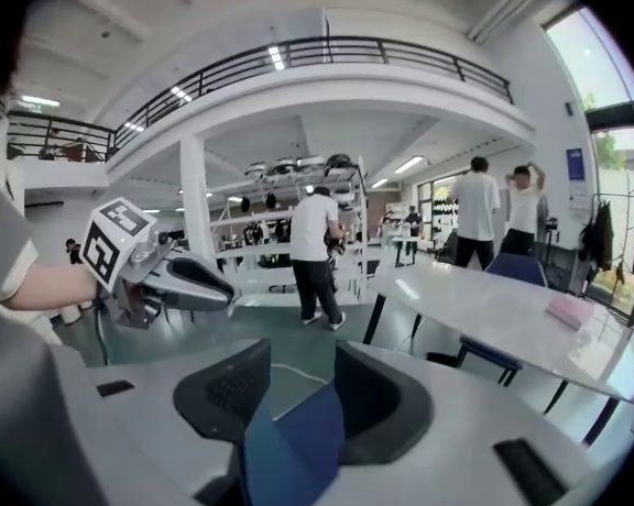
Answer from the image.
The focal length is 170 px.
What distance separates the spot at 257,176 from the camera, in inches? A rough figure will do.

about 71 inches

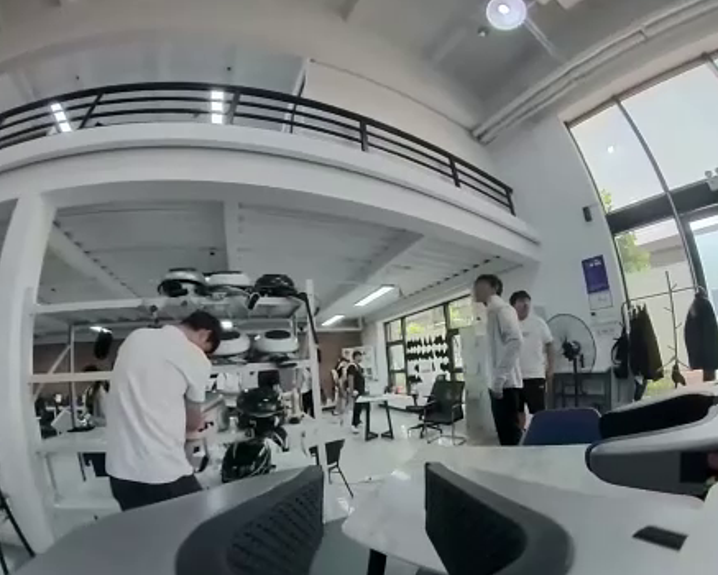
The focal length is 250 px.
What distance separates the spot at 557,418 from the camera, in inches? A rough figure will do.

about 31 inches

